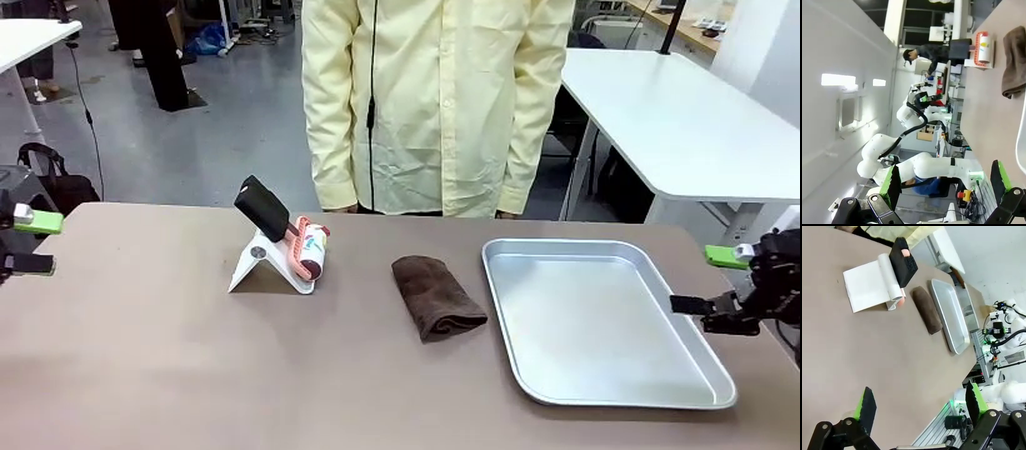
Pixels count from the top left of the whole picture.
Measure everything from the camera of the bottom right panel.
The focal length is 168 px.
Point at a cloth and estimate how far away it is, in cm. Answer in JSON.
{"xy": [926, 308], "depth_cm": 58.4}
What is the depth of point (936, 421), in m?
0.777
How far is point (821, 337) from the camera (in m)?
0.271
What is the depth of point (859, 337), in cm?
34.6
